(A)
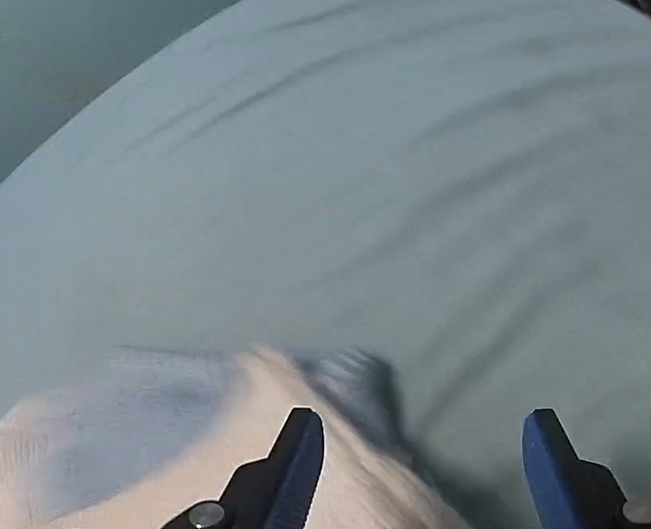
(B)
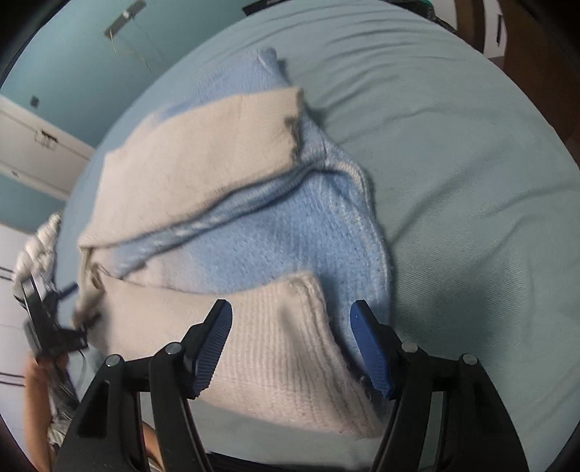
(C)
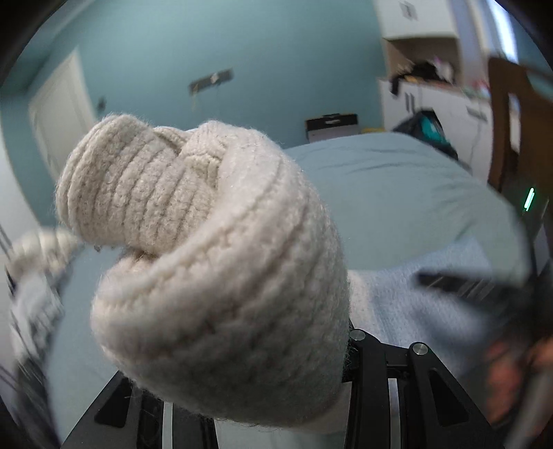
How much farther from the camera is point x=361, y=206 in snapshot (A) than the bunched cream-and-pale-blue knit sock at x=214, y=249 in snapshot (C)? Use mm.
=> 236 millimeters.
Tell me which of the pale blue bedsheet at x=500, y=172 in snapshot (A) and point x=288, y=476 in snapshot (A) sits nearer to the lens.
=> Point x=288, y=476 in snapshot (A).
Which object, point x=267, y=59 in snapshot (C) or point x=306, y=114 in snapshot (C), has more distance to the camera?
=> Point x=306, y=114 in snapshot (C).
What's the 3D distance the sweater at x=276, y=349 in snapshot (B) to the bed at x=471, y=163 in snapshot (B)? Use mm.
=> 194 millimeters.
